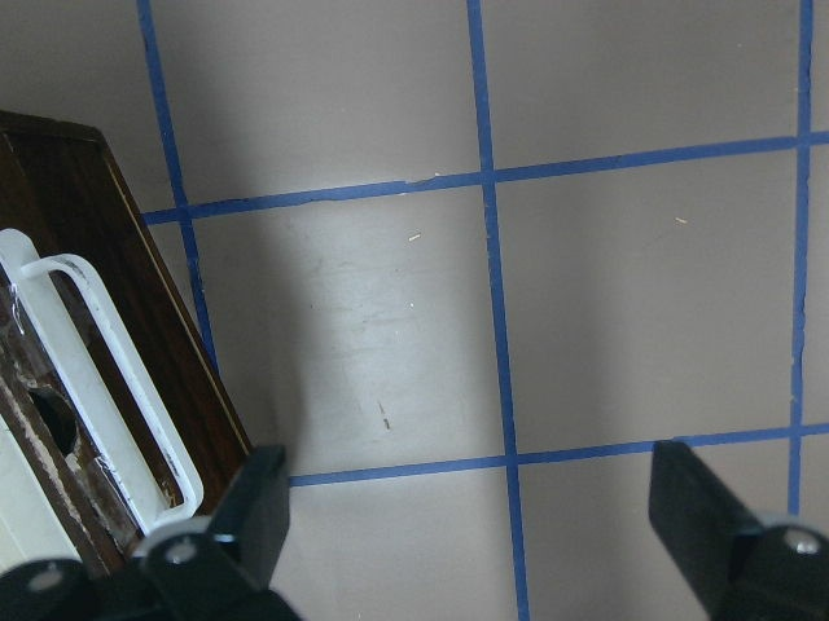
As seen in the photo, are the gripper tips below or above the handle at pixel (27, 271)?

below

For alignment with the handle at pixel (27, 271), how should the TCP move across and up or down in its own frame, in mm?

220 to the left, 26 up

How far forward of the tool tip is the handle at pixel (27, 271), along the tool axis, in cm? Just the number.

15.6

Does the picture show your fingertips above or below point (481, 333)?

below

